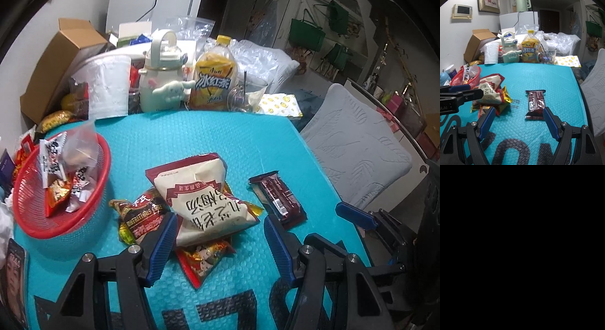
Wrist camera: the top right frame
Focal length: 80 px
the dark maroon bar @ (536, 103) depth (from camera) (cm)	21.0
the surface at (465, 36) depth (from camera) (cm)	44.7
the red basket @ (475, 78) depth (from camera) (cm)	27.5
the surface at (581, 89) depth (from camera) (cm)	25.9
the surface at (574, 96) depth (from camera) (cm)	23.1
